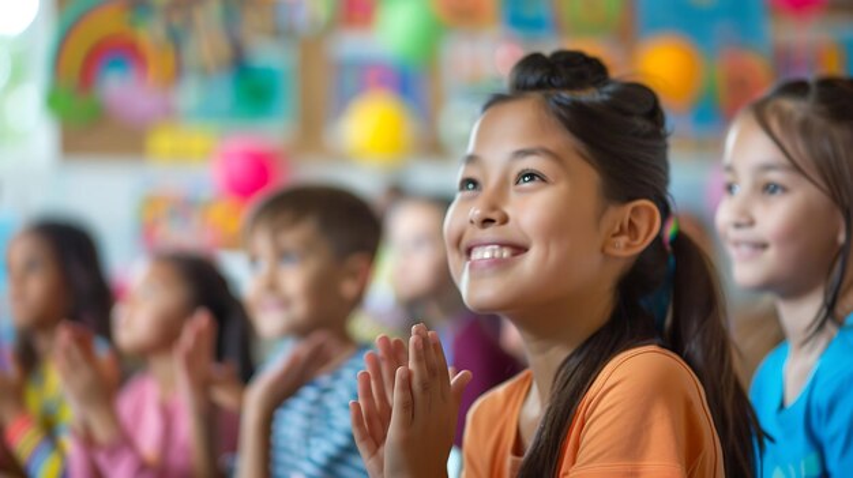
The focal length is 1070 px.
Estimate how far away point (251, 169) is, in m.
3.52
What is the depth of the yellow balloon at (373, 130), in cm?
361.9
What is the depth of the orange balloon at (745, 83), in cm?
400.4
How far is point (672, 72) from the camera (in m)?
3.86
